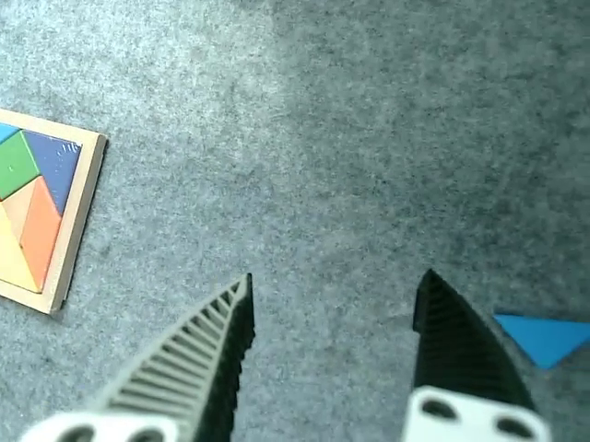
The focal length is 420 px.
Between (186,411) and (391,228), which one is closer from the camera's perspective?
(186,411)

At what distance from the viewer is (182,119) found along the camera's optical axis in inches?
9.17

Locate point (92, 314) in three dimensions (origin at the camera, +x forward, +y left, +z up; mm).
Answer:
(248, 114, -56)

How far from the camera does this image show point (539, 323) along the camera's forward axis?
0.20 m

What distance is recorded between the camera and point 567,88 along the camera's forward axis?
0.20 metres

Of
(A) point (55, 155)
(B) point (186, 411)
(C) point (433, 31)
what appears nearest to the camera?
(B) point (186, 411)

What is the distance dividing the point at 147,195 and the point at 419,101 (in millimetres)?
154

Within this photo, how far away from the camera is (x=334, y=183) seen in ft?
0.70

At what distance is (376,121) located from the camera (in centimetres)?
20.8

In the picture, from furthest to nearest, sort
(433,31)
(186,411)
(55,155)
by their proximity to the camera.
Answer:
(55,155) > (433,31) > (186,411)

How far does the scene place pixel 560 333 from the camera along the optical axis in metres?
0.20

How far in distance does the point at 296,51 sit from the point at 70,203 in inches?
6.36

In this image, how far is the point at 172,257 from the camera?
23.5cm

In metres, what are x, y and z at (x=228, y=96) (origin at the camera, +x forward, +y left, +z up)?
(0.223, 0.031, 0.066)

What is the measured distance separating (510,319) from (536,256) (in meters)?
0.03

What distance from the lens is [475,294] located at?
0.21m

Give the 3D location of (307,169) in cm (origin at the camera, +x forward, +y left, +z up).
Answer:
(21.5, -1.1, 2.5)

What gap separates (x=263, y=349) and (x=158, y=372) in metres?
0.15

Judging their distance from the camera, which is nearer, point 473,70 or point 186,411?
point 186,411

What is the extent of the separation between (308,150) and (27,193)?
7.11 inches

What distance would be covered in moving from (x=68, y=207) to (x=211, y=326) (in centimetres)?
19.4

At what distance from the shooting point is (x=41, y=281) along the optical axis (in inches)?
10.30

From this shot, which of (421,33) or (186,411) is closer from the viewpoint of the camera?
(186,411)
